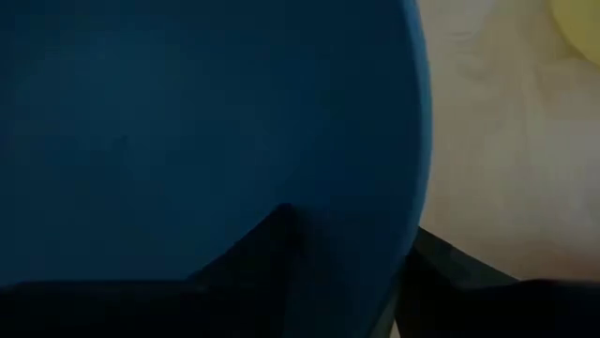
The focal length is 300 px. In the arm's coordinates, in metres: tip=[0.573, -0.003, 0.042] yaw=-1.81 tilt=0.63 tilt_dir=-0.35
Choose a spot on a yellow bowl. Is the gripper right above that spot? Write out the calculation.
Yellow bowl: pixel (586, 28)
Going straight down, the gripper lands at: (320, 228)
Offset right in the image ≈ 0.161 m
Offset up in the image ≈ 0.116 m
Image right, in the arm's axes = (cos(yaw), sin(yaw)) = (cos(-1.81), sin(-1.81)) = (-0.237, -0.972)
Image up, in the arm's axes = (-sin(yaw), cos(yaw)) = (0.972, -0.237)
Move = offset right · image right + offset up · image up = 0.161 · (-0.237, -0.972) + 0.116 · (0.972, -0.237) = (0.075, -0.184) m
New position = tip + move = (0.573, -0.003) + (0.075, -0.184) = (0.648, -0.187) m
Length of the move = √(0.075² + (-0.184)²) = 0.199 m
Lined up (within 0.02 m)? 0.199 ≥ 0.02, so no
